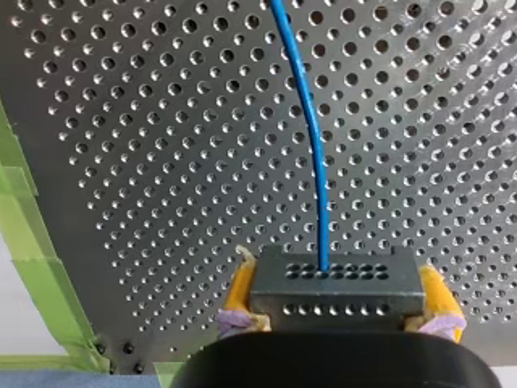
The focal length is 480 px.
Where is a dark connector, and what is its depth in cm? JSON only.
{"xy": [335, 283], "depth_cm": 11.8}
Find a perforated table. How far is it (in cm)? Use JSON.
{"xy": [487, 122], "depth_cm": 34.0}
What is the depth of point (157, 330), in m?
0.467
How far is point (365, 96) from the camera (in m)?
0.333
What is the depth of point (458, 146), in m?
0.350
